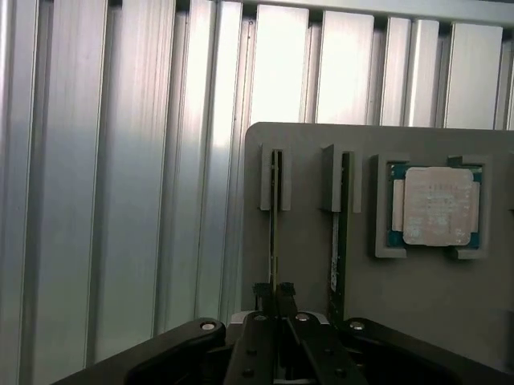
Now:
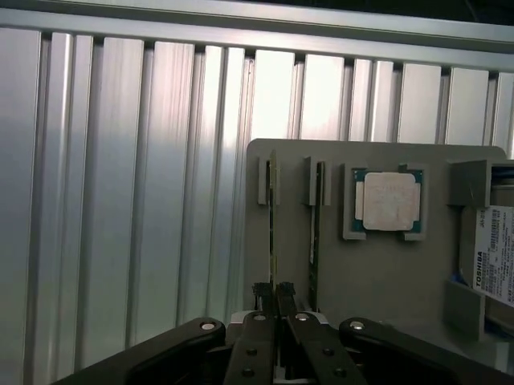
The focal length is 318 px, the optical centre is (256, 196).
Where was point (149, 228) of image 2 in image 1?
[116, 243]
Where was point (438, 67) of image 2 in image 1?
[499, 28]
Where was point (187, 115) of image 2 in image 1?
[166, 93]
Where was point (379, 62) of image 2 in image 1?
[420, 22]
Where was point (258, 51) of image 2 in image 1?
[260, 7]
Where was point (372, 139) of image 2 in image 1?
[411, 124]
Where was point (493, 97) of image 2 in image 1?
out of view
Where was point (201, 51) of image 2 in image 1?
[184, 9]
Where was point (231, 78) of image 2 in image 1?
[225, 43]
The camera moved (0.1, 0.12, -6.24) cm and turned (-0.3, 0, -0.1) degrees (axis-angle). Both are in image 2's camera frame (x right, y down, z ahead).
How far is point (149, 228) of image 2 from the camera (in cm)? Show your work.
Same point in image 1: (116, 243)
Lens distortion: small
Corrected for the turn = (116, 243) rotated by (0.3, 0, 0.1) degrees = (116, 241)
Shift in x = 116 - 149 = -33 px
Pixels from centre = 116 - 256 = -140 px
Depth = (focal length * move right - pixels from centre * move ahead) / shift = (318 * 0.1 - (-140) * (-6.24)) / (-33) = (31.8 - 873.6) / (-33) = -841.8 / (-33) = 25.5 cm
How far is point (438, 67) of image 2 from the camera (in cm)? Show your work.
Same point in image 1: (499, 28)
Lens distortion: small
Corrected for the turn = (499, 28) rotated by (0.3, 0, 0.1) degrees = (500, 26)
Shift in x = 500 - 438 = 62 px
Pixels from centre = 500 - 256 = 244 px
Depth = (focal length * move right - pixels from centre * move ahead) / shift = (318 * 0.1 - 244 * (-6.24)) / 62 = (31.8 - (-1522.56)) / 62 = 1554.36 / 62 = 25.1 cm
